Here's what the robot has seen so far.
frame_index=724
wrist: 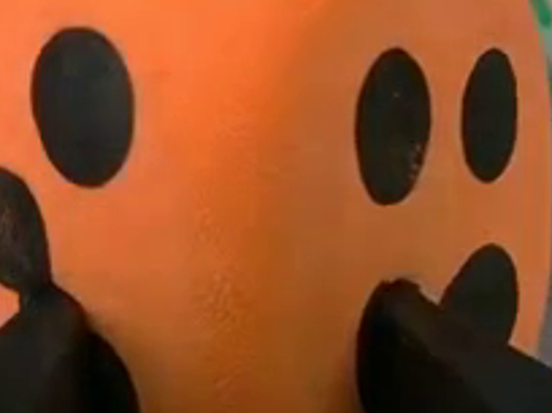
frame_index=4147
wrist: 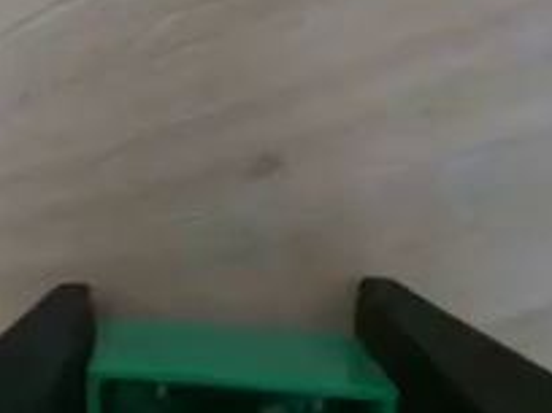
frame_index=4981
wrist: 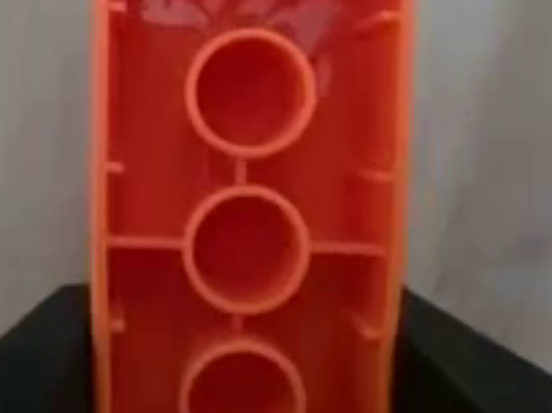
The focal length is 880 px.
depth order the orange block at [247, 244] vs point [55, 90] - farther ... point [55, 90]
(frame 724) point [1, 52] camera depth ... 91 mm
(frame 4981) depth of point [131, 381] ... 93 mm
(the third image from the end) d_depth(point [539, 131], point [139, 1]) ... 48 mm
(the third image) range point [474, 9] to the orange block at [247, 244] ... 56 mm
